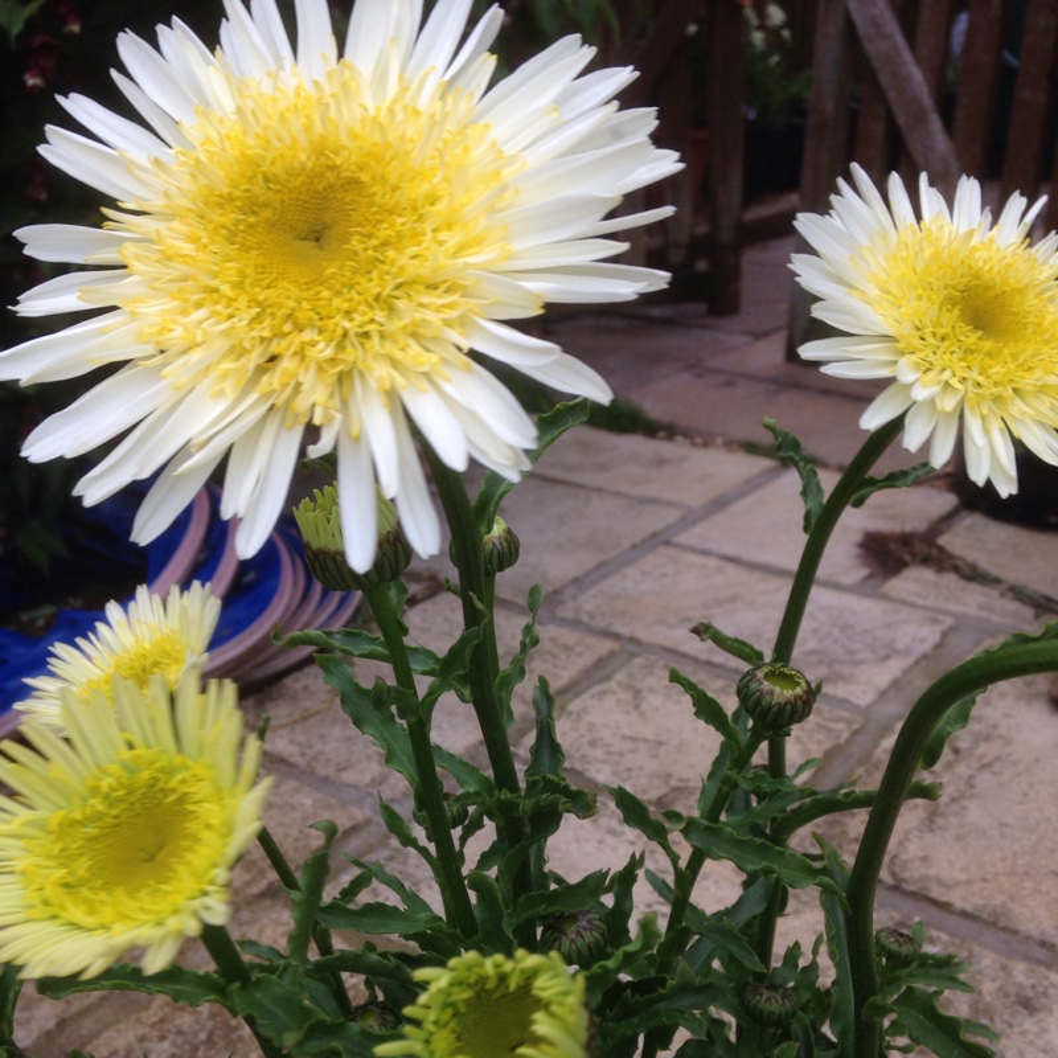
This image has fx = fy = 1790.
How much is the distance from the pale yellow daisy flower located at x=128, y=650 to the serrated green leaf located at x=143, y=983 (cm)? No need to be exact. Format: JSON
Answer: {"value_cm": 8}
